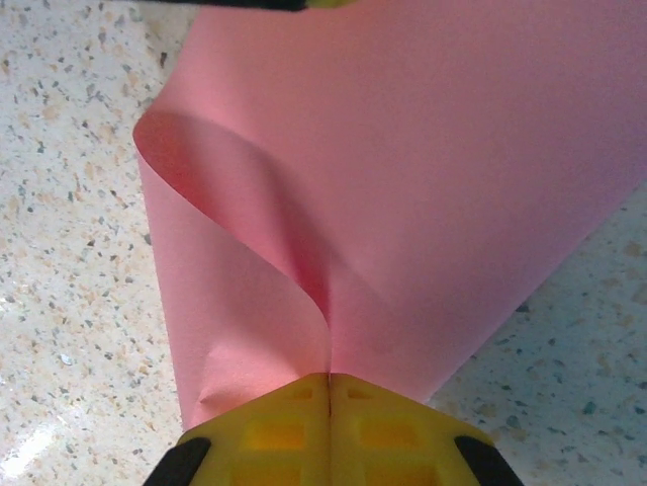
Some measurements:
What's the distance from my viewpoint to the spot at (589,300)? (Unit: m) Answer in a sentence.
The estimated depth of the spot at (589,300) from the camera is 0.080 m.
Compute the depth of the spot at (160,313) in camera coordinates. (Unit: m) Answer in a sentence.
The distance between the lens and the spot at (160,313) is 0.118 m.
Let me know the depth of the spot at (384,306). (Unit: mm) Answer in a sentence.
From the lens, the spot at (384,306) is about 93 mm away.
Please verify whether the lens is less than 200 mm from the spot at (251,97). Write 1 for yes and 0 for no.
1
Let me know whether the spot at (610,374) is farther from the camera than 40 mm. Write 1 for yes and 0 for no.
1
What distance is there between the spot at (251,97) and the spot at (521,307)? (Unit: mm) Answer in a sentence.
The actual distance between the spot at (251,97) and the spot at (521,307) is close to 76 mm.
